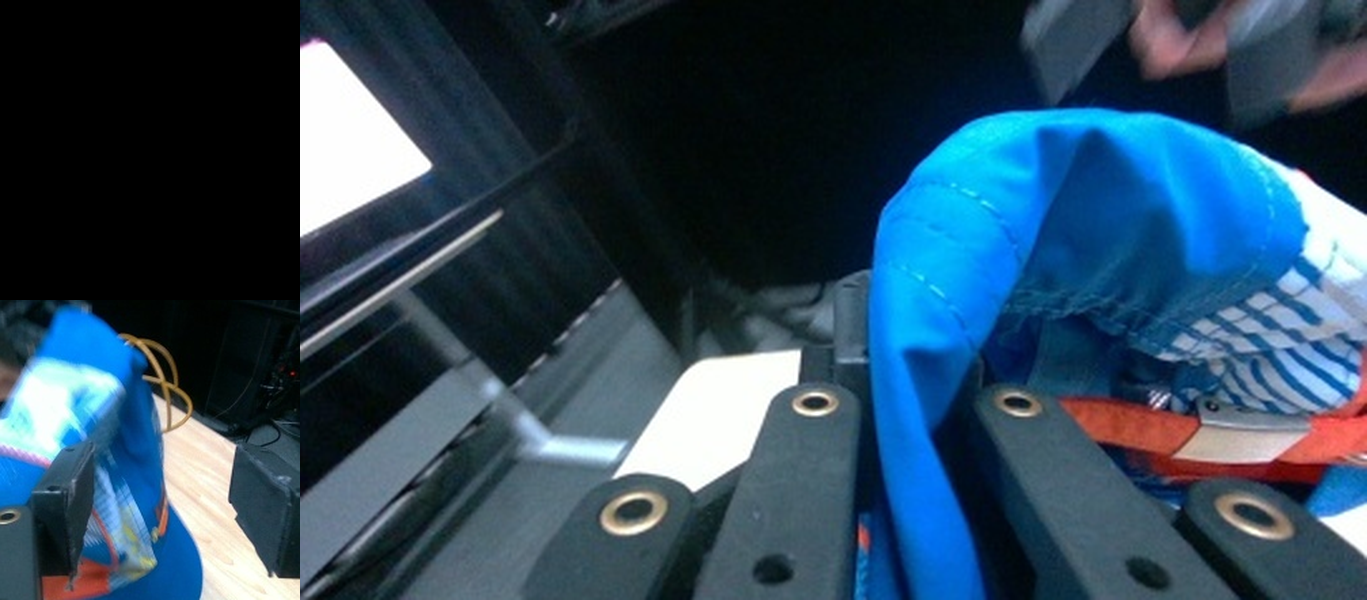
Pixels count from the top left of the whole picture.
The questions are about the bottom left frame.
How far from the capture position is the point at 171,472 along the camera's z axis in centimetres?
55.2

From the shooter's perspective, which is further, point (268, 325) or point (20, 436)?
point (268, 325)

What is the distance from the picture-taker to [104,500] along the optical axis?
15.7 cm

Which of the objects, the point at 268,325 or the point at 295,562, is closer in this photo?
the point at 295,562

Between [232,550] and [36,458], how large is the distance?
0.366 metres

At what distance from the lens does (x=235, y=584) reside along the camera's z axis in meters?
0.382

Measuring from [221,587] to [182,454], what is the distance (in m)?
0.285

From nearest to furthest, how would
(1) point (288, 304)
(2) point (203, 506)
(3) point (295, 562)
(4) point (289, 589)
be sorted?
(3) point (295, 562) < (4) point (289, 589) < (2) point (203, 506) < (1) point (288, 304)

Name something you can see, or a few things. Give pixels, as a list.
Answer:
- cap [132,513]

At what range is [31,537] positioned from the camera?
0.193 ft

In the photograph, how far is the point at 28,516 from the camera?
6.4cm

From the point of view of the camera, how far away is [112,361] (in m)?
0.161

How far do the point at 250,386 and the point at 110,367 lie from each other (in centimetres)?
162.9

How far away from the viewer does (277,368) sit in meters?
1.961

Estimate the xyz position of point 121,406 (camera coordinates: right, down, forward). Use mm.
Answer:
(-16, -24, 160)

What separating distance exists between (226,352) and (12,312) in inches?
64.53

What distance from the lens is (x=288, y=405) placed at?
82.54 inches

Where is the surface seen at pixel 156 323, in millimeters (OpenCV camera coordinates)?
(34, -660, 1548)
